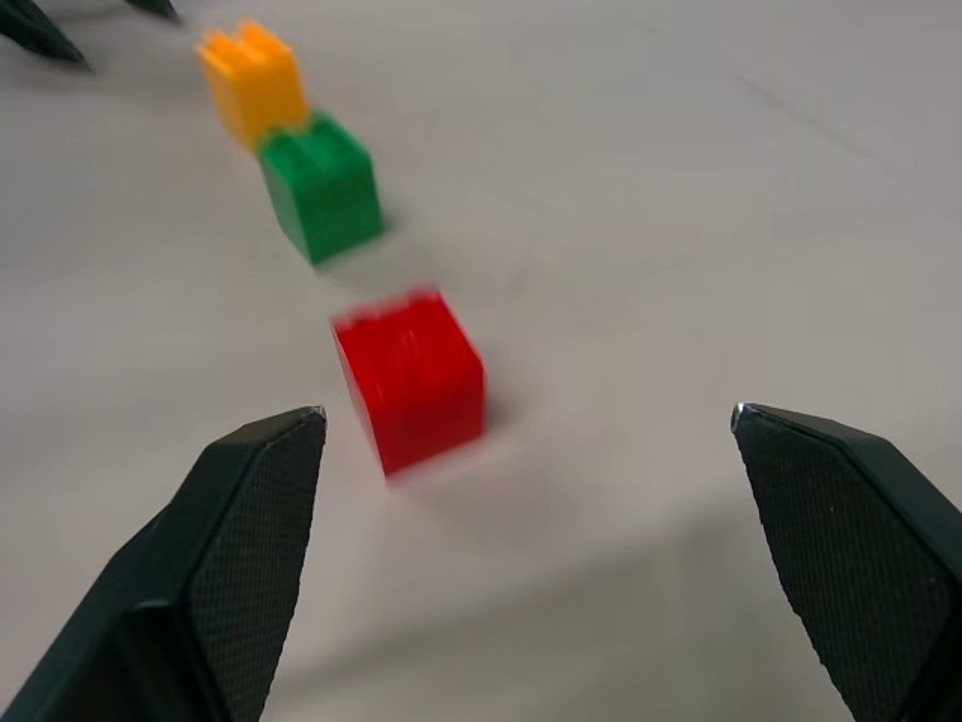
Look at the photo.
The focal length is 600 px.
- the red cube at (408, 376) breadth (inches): 1.3
